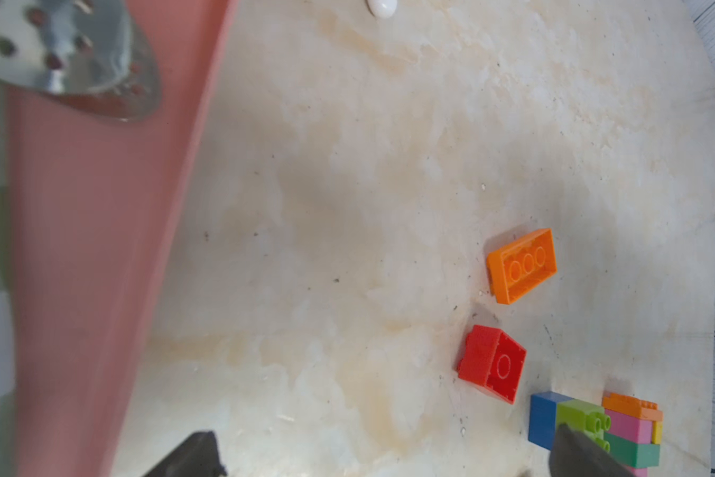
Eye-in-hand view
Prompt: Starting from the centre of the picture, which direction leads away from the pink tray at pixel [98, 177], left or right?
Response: Right.

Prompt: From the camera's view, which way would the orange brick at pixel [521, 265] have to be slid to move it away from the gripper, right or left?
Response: Right.

